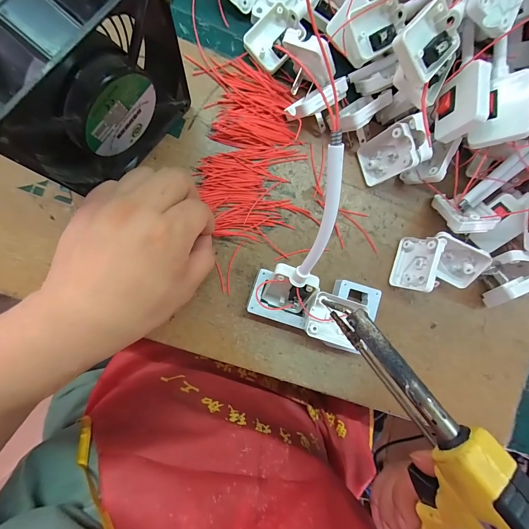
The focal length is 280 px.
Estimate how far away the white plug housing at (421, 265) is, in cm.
25.8
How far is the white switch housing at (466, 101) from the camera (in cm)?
21.7
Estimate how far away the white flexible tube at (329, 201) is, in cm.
17.9
